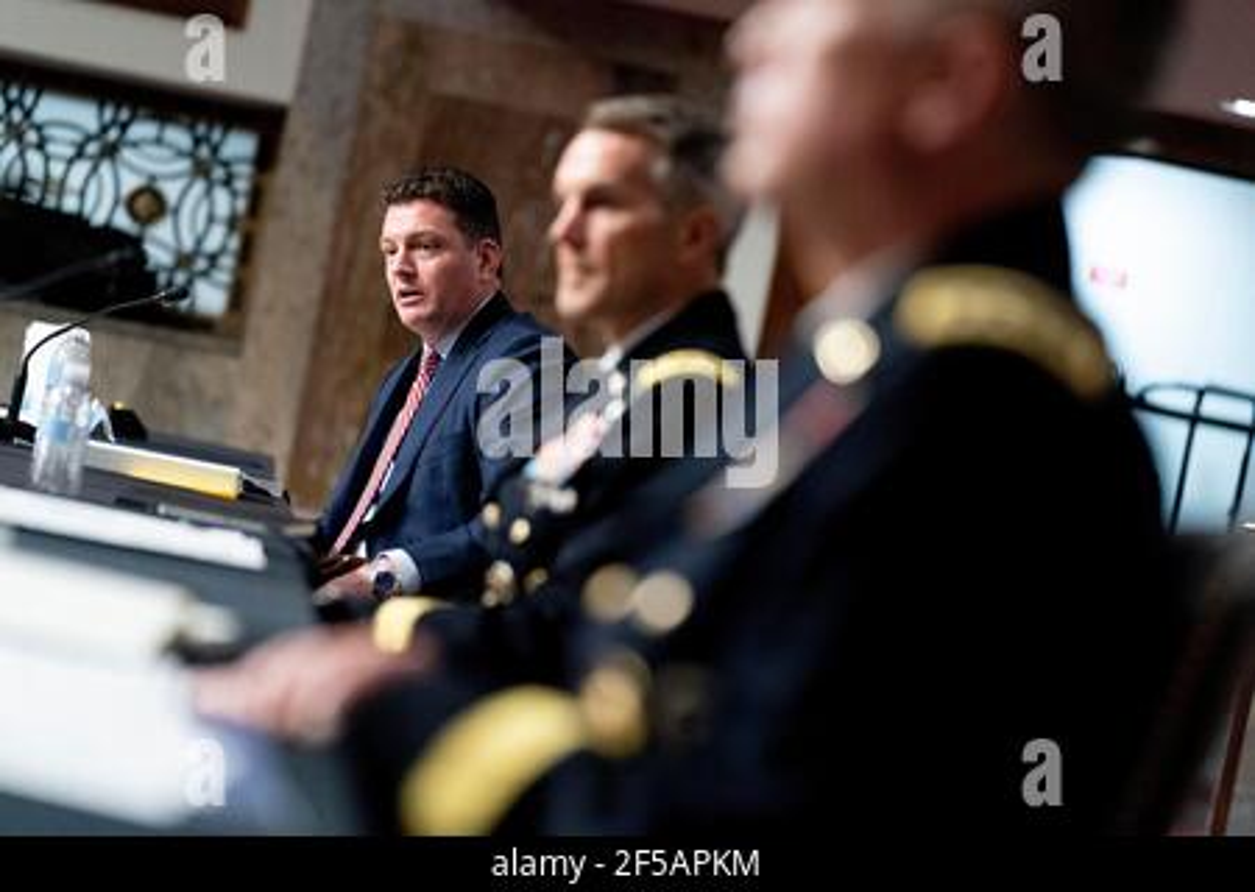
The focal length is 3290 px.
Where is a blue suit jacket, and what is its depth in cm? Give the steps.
Pixel: (439, 455)
Edges: (402, 547), (500, 296)
Span in the image = sqrt((500 - 402)^2 + (547 - 296)^2) = 269 px
Physical span: about 33.1 cm
Distance from the camera = focal length * physical span / span in the image = 3290 * 33.1 / 269 = 404.8 cm
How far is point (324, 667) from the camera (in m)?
2.30
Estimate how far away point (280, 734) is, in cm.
230.2
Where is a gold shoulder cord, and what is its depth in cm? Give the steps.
Pixel: (1005, 321)
Edges: (904, 288), (1108, 360)
Span in the image = sqrt((1108 - 904)^2 + (360 - 288)^2) = 216 px
Physical span: about 13.9 cm
Distance from the camera = focal length * physical span / span in the image = 3290 * 13.9 / 216 = 211.7 cm
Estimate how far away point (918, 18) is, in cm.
212.9
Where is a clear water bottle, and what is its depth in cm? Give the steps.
Pixel: (65, 419)
Edges: (54, 491), (76, 333)
Span in the image = sqrt((76 - 54)^2 + (491 - 333)^2) = 160 px
Physical span: about 18.3 cm
Distance from the camera = focal length * physical span / span in the image = 3290 * 18.3 / 160 = 376.3 cm
